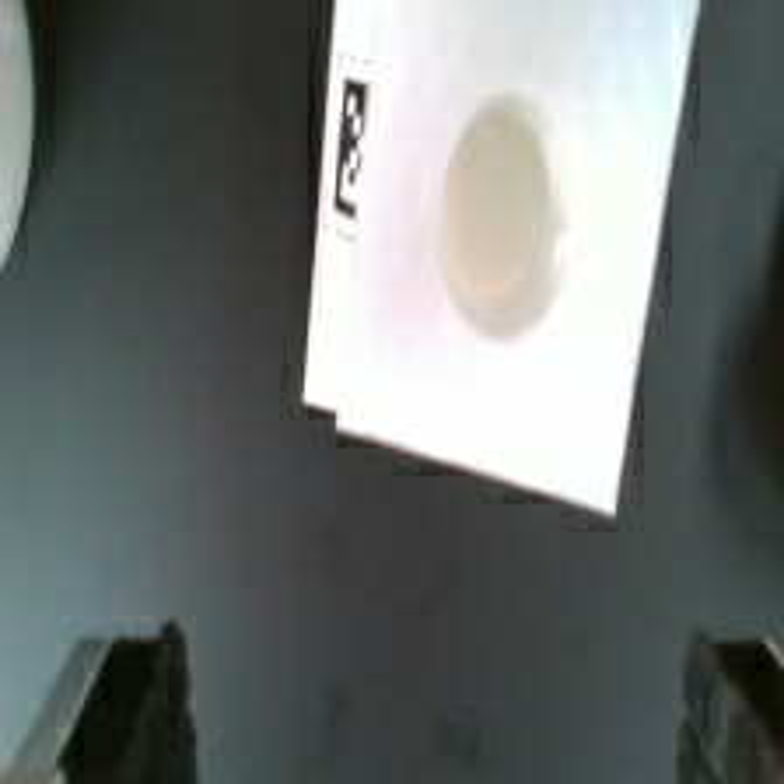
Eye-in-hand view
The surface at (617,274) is 0.06m above the table.
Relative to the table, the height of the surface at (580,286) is 0.06m.
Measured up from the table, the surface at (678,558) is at 0.00m.
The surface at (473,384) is 0.06m above the table.
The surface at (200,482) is 0.00m above the table.
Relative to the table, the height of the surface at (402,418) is 0.06m.
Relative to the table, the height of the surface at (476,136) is 0.06m.
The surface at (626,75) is 0.06m above the table.
